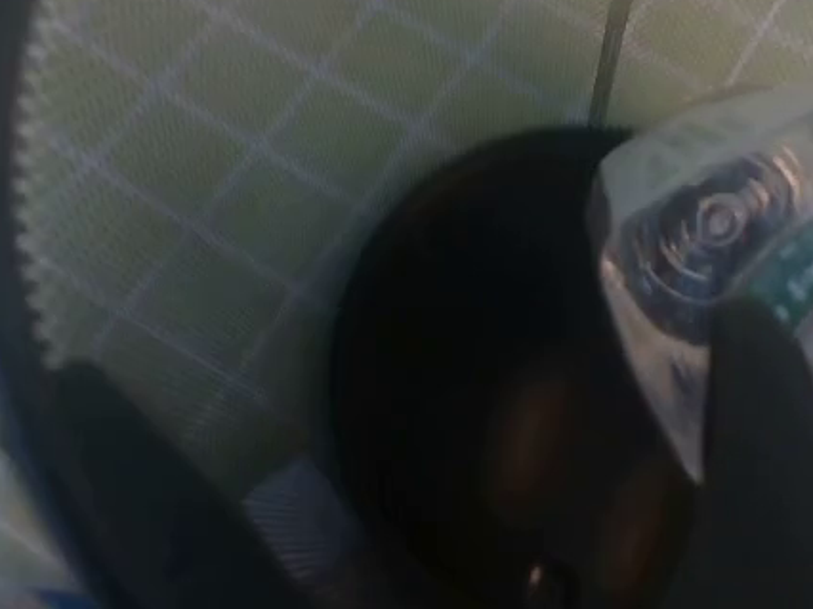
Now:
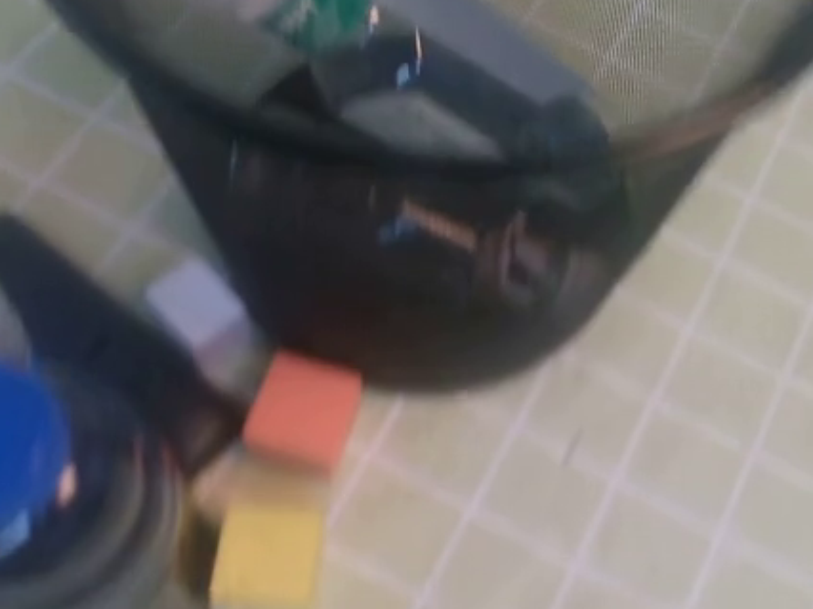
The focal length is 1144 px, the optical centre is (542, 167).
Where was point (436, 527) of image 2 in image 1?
out of view
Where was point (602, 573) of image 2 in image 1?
out of view
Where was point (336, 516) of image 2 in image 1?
out of view
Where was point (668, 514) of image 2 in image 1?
out of view
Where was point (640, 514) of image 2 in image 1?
out of view
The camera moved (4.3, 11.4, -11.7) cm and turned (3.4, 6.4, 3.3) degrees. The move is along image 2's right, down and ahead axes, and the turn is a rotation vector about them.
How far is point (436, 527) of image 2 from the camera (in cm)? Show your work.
Match in image 1: out of view, so can't triangulate
Estimated depth ≈ 46.8 cm
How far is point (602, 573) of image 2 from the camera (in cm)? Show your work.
Match in image 1: out of view, so can't triangulate
Estimated depth ≈ 47.0 cm
